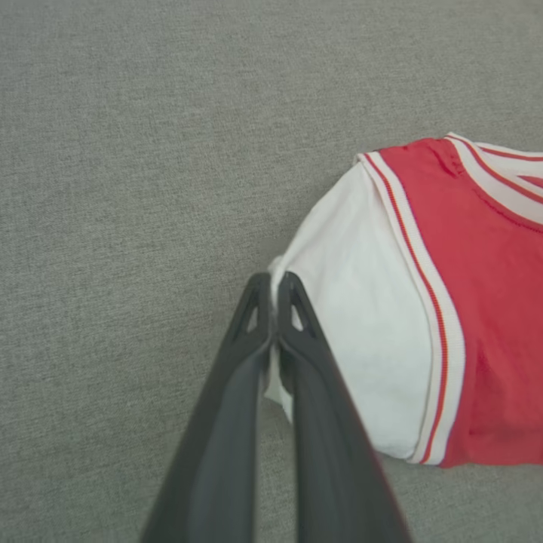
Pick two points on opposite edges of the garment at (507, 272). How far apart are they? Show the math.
Actual size ≈ 18.7 cm
Edges: (503, 148), (514, 462)
Size in pixels = sqrt((514 - 503)^2 + (462 - 148)^2) = 314 px
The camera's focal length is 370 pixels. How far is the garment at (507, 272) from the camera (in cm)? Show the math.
Depth = focal length * actual size / size in pixels = 370 * 18.7 / 314 = 22.0 cm
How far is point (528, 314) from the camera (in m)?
0.19
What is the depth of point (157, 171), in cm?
20.4
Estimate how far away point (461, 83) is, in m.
0.26
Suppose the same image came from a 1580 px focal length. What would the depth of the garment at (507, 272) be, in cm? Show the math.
Depth = focal length * actual size / size in pixels = 1580 * 18.7 / 314 = 94.1 cm
